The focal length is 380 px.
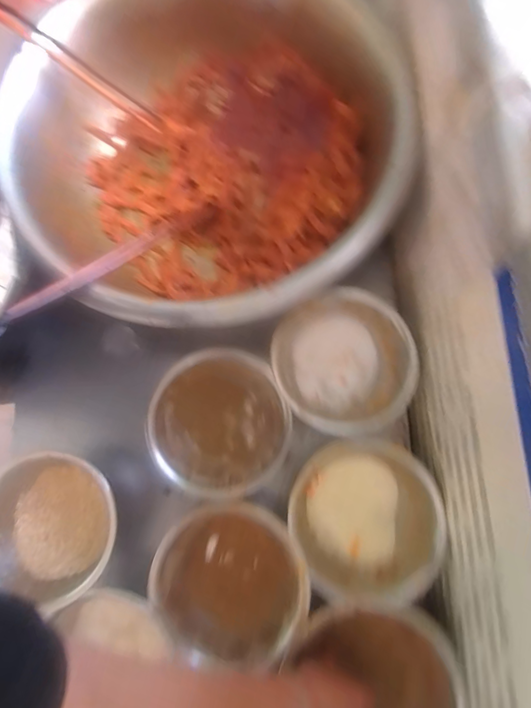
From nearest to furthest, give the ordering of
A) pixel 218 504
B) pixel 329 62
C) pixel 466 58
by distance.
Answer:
pixel 466 58 → pixel 218 504 → pixel 329 62

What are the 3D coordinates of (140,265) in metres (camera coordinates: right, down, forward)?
(-0.208, -0.147, 0.633)

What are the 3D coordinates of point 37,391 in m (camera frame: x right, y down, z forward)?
(-0.383, 0.064, 0.642)

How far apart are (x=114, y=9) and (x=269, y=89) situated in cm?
25.6

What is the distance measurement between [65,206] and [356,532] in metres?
0.670

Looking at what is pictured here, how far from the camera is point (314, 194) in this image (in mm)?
560

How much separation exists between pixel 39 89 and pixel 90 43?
0.361ft

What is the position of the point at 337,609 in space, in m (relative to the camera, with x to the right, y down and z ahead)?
(0.082, 0.293, 0.438)

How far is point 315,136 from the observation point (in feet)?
1.910

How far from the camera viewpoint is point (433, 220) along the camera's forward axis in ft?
1.574

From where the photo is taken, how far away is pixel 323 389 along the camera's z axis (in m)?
0.571

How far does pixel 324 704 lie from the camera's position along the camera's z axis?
1.307 feet

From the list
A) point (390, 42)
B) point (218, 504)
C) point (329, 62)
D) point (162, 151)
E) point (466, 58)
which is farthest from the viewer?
point (162, 151)

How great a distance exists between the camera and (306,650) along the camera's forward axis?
1.499 feet

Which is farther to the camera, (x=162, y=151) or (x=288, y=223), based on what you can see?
(x=162, y=151)

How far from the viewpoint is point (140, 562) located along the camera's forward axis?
0.654m

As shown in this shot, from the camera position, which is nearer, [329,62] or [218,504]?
[218,504]

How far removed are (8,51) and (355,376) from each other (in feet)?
2.239

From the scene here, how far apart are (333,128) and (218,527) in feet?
2.047

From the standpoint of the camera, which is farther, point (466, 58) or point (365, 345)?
point (365, 345)

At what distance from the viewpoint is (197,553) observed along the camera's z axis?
1.751ft

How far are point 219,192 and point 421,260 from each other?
0.314 m

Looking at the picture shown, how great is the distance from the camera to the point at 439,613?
0.477 meters
